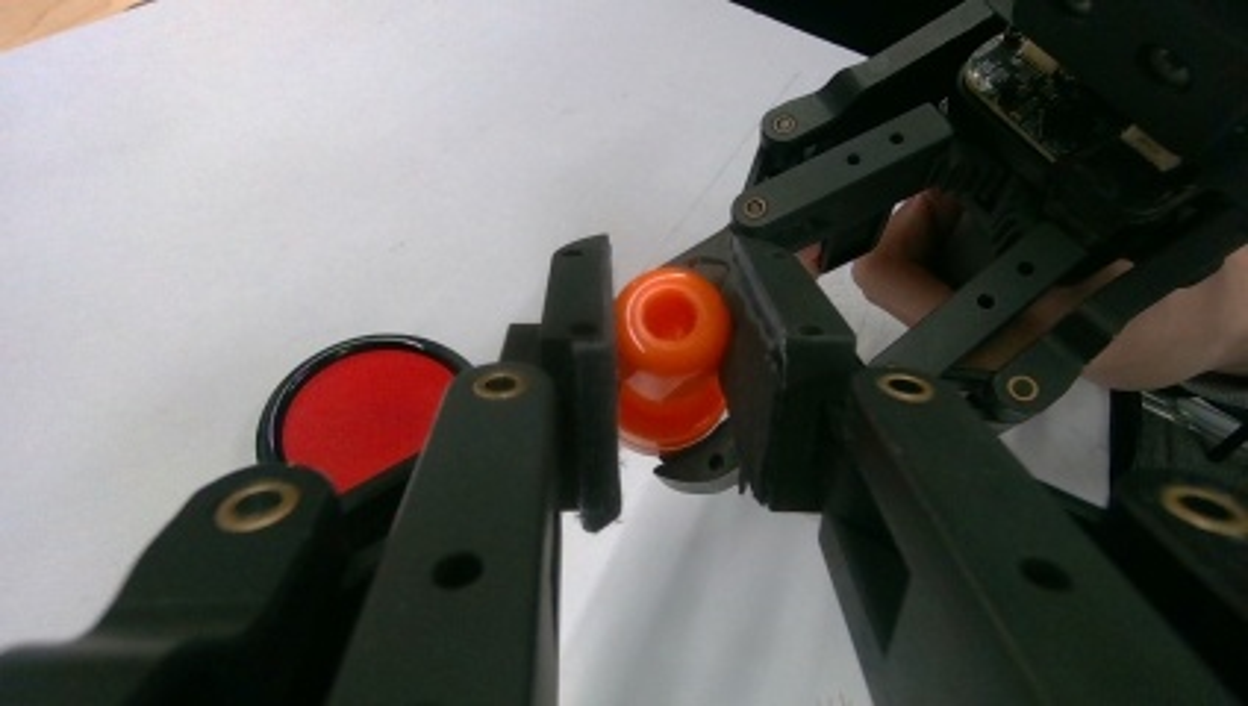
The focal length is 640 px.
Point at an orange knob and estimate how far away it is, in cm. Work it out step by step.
Position in the image: (672, 325)
Endpoints: (672, 269), (672, 448)
Apparent size = 448 - 269 = 179 px
Actual size ≈ 3.0 cm
Depth = focal length * actual size / apparent size = 640 * 3.0 / 179 = 10.7 cm
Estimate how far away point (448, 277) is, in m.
0.250
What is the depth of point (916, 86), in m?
0.140
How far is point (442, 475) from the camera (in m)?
0.061
